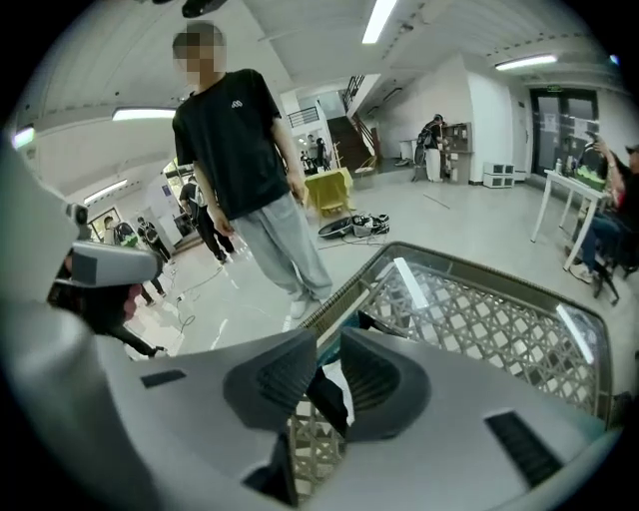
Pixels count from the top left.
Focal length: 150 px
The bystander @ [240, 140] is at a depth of 43 cm.
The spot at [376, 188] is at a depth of 318 cm.
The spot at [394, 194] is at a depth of 258 cm.
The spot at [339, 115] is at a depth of 636 cm.
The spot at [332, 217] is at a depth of 237 cm.
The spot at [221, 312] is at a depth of 128 cm.
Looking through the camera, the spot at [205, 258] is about 252 cm away.
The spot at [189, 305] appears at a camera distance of 150 cm.
